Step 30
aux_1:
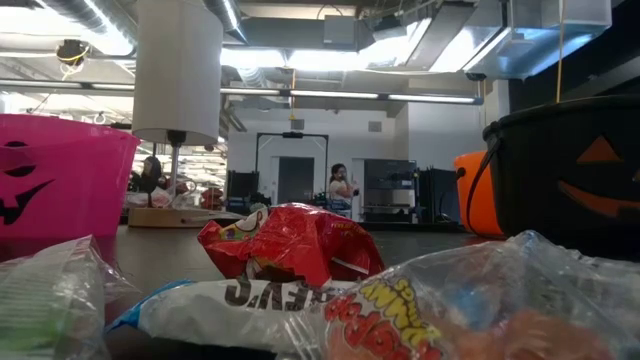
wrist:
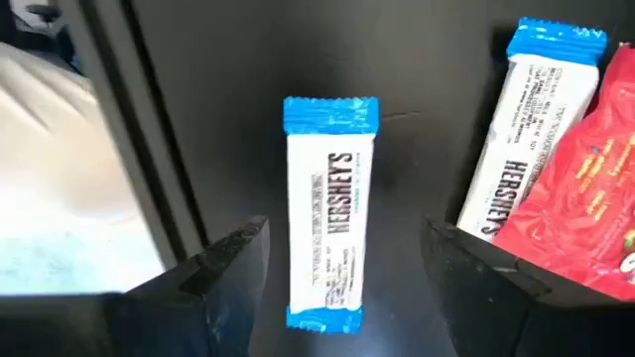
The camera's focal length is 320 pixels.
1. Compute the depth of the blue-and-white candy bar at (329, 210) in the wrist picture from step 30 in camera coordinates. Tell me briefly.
Roughly 0.113 metres.
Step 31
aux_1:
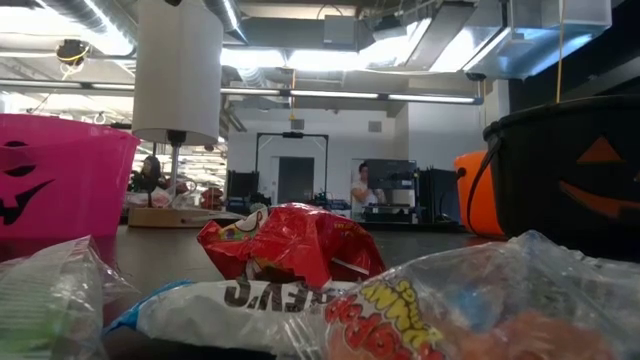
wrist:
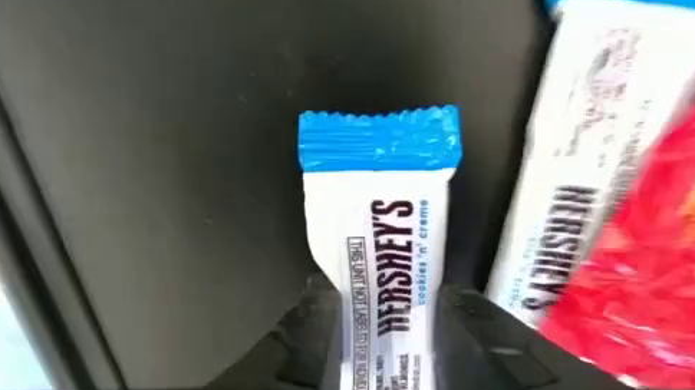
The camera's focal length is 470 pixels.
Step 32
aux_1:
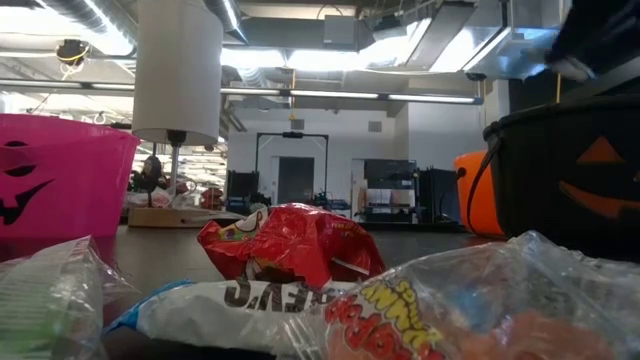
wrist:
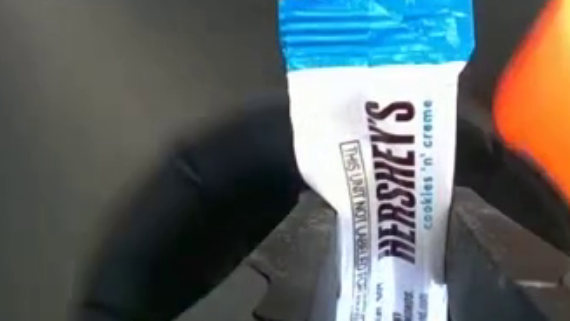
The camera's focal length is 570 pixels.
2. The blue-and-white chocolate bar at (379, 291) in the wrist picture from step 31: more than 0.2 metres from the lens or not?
No
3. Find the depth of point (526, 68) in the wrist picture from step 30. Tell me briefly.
Point (526, 68) in the wrist picture from step 30 sits about 0.110 metres away.
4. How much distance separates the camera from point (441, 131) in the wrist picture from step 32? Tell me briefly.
About 0.100 metres from the camera.
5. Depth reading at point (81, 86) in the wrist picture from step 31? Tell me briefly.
I'd say 0.113 metres.
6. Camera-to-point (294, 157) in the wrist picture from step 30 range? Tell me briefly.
Roughly 0.108 metres.
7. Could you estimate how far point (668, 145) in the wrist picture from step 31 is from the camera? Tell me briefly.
Depth: 0.097 metres.
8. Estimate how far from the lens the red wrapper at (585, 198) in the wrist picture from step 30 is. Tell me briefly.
0.117 metres.
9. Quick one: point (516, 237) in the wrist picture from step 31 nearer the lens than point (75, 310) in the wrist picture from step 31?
Yes
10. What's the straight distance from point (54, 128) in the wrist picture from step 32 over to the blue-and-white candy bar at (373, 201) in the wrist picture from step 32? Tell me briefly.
I'd say 0.281 metres.
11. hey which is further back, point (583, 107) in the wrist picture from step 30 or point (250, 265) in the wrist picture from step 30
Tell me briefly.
Point (583, 107) in the wrist picture from step 30 is farther.
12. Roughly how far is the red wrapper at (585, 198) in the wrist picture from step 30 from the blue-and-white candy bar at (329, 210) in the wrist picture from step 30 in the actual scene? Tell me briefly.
Roughly 0.094 metres.
